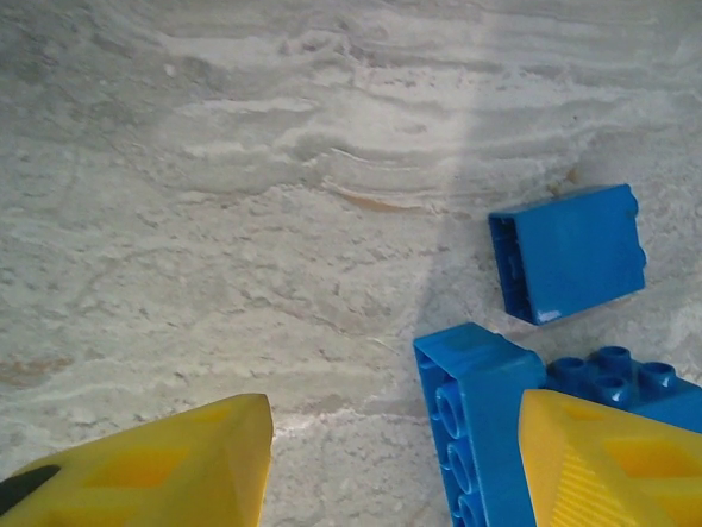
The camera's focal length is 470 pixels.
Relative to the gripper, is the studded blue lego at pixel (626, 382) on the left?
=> no
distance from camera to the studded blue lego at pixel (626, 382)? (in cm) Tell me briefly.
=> Maybe 12.5 cm.
